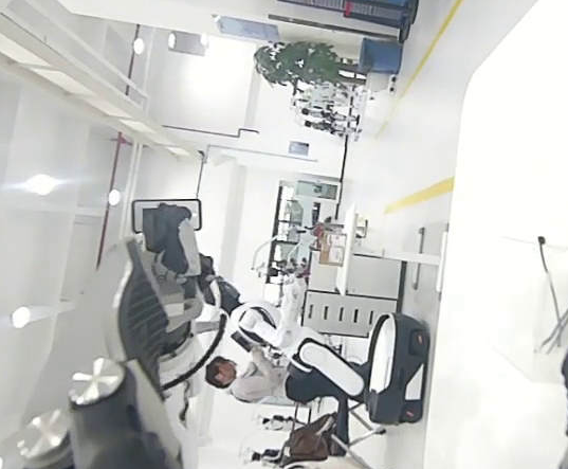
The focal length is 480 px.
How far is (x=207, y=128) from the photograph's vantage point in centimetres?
943.6

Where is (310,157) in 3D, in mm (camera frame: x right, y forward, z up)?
(587, 8717, 1449)

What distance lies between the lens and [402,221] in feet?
14.17

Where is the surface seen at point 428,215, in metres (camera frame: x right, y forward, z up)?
(1.127, 3.444, 0.151)

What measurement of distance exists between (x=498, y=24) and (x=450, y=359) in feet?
8.20

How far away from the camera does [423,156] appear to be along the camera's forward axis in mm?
3919

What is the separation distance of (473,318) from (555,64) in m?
0.29

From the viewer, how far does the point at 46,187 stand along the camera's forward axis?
396.06 inches

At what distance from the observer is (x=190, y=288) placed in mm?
431

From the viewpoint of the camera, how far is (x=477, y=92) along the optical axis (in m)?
0.61

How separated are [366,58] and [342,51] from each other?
0.71 m

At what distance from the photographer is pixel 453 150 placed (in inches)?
120.14

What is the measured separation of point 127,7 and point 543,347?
719.6 centimetres

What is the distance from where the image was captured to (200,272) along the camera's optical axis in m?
0.44

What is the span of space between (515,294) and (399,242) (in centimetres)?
404.1

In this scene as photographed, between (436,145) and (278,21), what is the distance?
11.038 ft

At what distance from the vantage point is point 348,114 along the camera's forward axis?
815.3cm

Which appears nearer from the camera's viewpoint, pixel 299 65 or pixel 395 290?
pixel 395 290

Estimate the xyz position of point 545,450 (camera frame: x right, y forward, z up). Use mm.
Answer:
(202, 338, -166)

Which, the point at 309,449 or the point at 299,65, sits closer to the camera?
the point at 309,449
